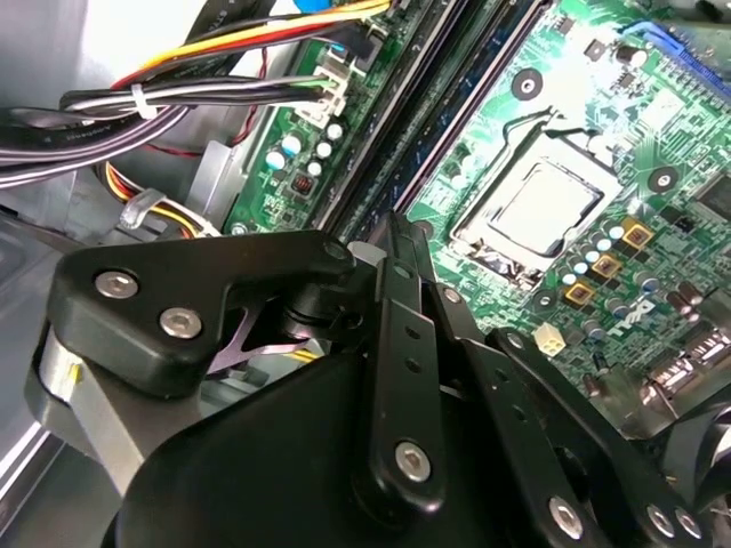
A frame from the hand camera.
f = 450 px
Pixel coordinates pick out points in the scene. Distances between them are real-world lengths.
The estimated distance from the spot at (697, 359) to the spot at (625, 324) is 1.8 inches.
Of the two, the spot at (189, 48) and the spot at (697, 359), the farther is the spot at (697, 359).
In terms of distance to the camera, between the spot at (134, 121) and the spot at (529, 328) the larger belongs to the spot at (529, 328).
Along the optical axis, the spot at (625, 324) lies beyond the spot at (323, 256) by 4.9 inches.
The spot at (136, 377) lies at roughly 2.7 inches from the camera.
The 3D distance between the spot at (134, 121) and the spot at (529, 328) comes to 8.0 inches.
